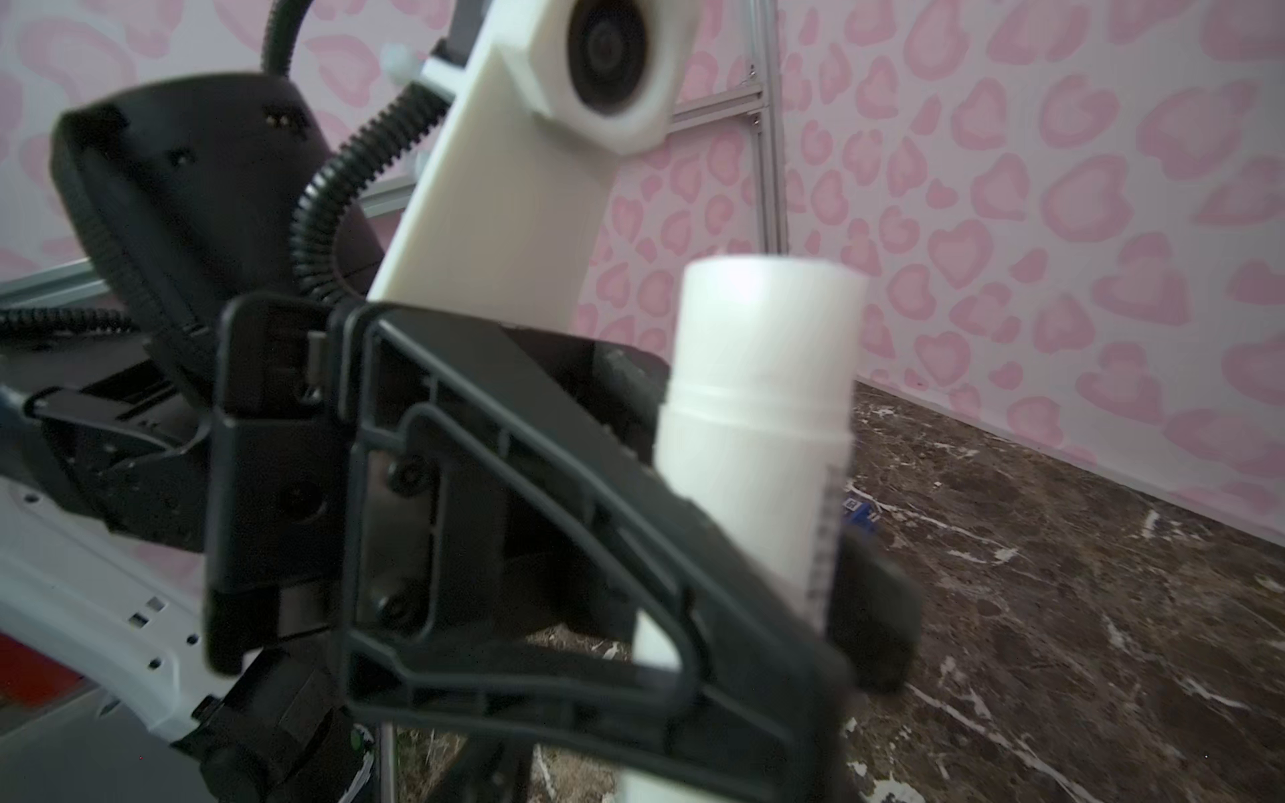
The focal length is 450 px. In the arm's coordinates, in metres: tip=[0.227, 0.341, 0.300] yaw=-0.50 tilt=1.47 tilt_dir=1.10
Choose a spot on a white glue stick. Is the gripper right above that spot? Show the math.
White glue stick: pixel (757, 417)
Going straight down, the gripper lands: below the picture
Error right in the picture: about 0.029 m
Error up in the picture: about -0.009 m (as if seen from straight overhead; perspective puts the point's pixel above the landing spot)
Picture right, in the arm's axes = (cos(yaw), sin(yaw)) = (cos(-0.50), sin(-0.50)) = (0.878, -0.479)
Picture up, in the arm's axes = (-sin(yaw), cos(yaw)) = (0.479, 0.878)
Move = error right * picture right + error up * picture up = 0.029 * (0.878, -0.479) + (-0.009) * (0.479, 0.878) = (0.021, -0.022) m
Goal = tip + move = (0.227, 0.341) + (0.021, -0.022) = (0.248, 0.319) m
Length of the move = sqrt(0.021^2 + (-0.022)^2) = 0.030 m
Lined up (within 0.02 m)? 0.030 >= 0.02, so no
